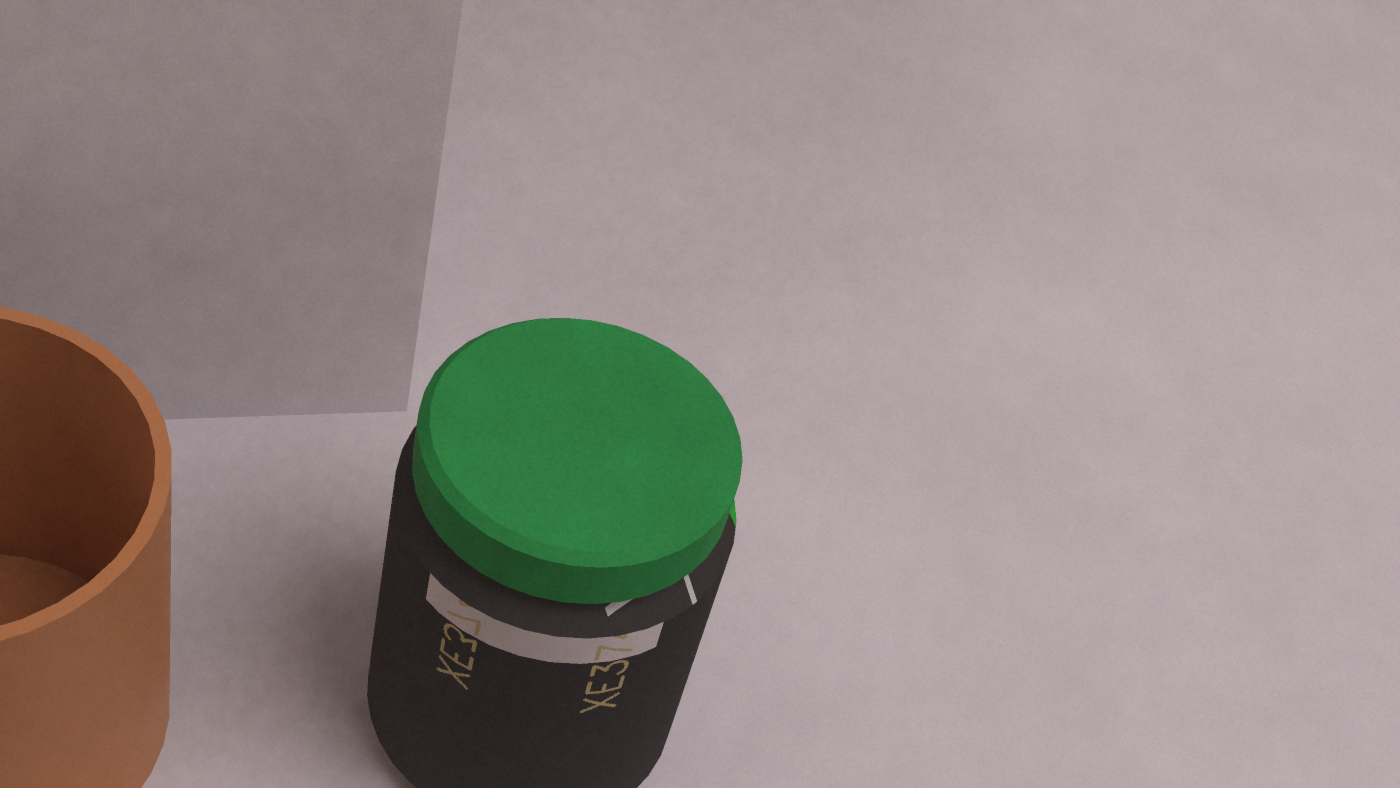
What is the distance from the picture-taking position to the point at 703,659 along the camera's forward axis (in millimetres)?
460

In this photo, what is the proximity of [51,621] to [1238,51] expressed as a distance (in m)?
0.469

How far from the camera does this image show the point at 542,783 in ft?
1.318

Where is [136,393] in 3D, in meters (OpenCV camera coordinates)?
(-0.107, 0.000, 0.377)

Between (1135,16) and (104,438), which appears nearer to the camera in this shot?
(104,438)

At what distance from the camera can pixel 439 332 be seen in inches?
20.18

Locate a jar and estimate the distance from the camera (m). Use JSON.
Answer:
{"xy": [550, 559], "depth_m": 0.353}

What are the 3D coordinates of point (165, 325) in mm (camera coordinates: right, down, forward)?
(-121, -16, 452)

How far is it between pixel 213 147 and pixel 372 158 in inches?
1.32

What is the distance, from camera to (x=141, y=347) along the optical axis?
0.456 metres

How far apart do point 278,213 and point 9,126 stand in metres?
0.059

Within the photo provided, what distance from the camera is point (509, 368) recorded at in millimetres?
379

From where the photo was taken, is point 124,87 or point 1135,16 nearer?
point 124,87

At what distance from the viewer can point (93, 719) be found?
371 mm

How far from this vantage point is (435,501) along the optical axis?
36.2cm

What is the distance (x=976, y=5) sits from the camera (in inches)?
25.99
